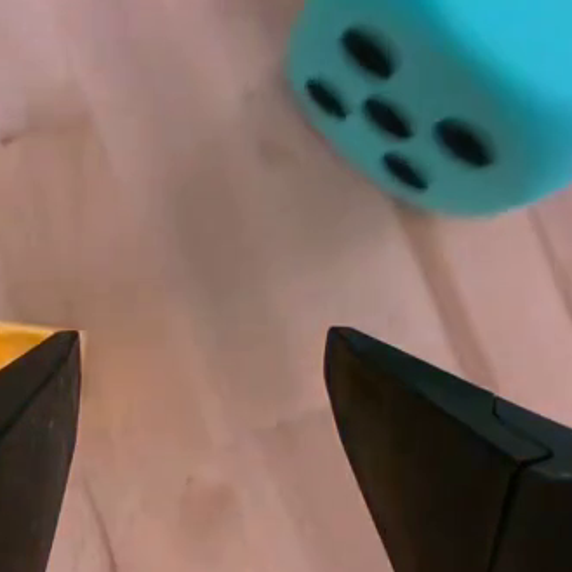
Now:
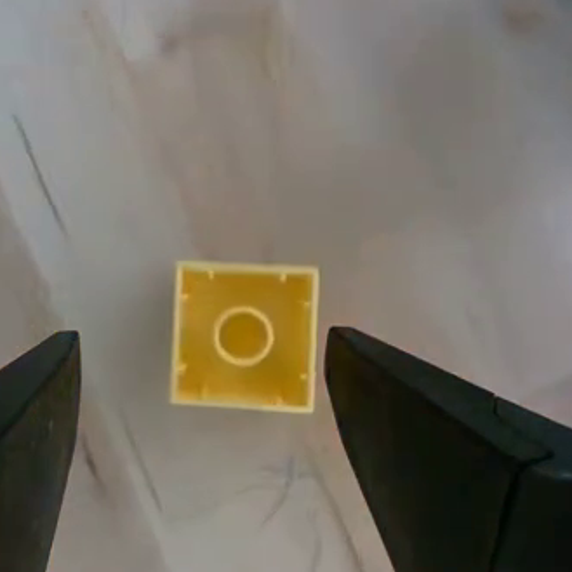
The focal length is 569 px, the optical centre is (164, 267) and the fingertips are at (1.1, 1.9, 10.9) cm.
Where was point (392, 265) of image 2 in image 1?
[159, 330]
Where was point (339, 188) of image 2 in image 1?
[126, 267]
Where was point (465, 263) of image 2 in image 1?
[213, 331]
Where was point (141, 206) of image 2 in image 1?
out of view
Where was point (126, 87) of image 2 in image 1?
out of view
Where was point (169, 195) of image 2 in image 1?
out of view
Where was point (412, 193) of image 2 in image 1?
[180, 275]
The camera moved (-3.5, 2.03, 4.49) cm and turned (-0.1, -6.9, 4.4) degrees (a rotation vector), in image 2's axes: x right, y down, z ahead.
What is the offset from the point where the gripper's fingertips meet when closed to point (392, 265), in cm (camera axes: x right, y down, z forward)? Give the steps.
Same point in image 1: (159, 330)
Lens distortion: small
Corrected for the turn = (159, 330) rotated by (0.1, 6.9, -4.4) degrees = (233, 327)
Parallax in x = 233 - 392 = -159 px
Pixels from centre = 233 - 164 = 69 px
Depth = (focal length * move right - pixels from centre * move ahead) / parallax = (569 * (-3.5) - 69 * 4.49) / (-159) = (-1991.5 - 309.81) / (-159) = -2301.31 / (-159) = 14.5 cm
Right of the camera = (x - centre x) * depth / focal length = (392 - 164) * 14.5 / 569 = 5.8 cm
Down from the camera = (y - centre y) * depth / focal length = (265 - 267) * 14.5 / 569 = -0.1 cm
Offset = (right, down, depth) - fingertips = (5.8, -0.1, 14.5) - (1.1, 1.9, 10.9) = (4.7, -2.0, 3.6) cm
Between the fingers? no
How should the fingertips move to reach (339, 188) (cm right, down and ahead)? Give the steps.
Same point in image 1: (126, 267)
Lens distortion: small
Corrected for the turn = (126, 267) rotated by (0.1, 6.9, -4.4) degrees = (195, 266)
Parallax in x = 195 - 339 = -144 px
Pixels from centre = 195 - 164 = 31 px
Depth = (focal length * move right - pixels from centre * move ahead) / parallax = (569 * (-3.5) - 31 * 4.49) / (-144) = (-1991.5 - 139.19) / (-144) = -2130.69 / (-144) = 14.8 cm
Right of the camera = (x - centre x) * depth / focal length = (339 - 164) * 14.8 / 569 = 4.6 cm
Down from the camera = (y - centre y) * depth / focal length = (188 - 267) * 14.8 / 569 = -2.1 cm
Offset = (right, down, depth) - fingertips = (4.6, -2.1, 14.8) - (1.1, 1.9, 10.9) = (3.5, -4.0, 3.9) cm
Between the fingers? no
